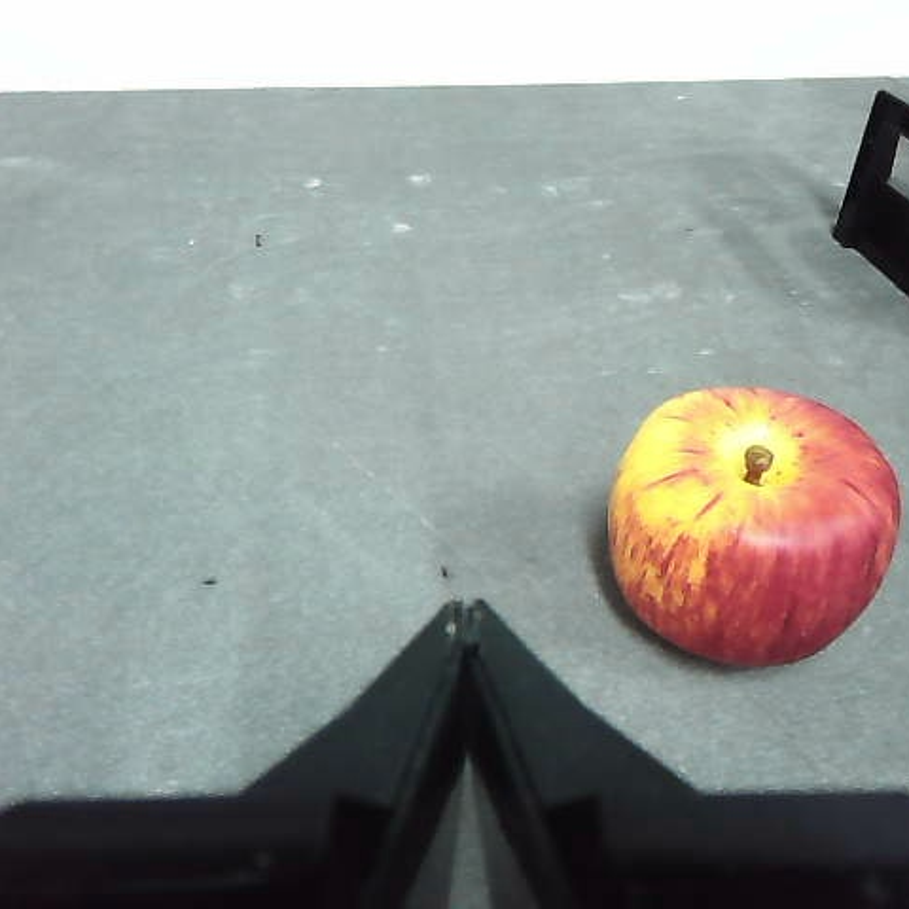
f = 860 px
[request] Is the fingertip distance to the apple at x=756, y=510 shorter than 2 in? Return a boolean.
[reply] false
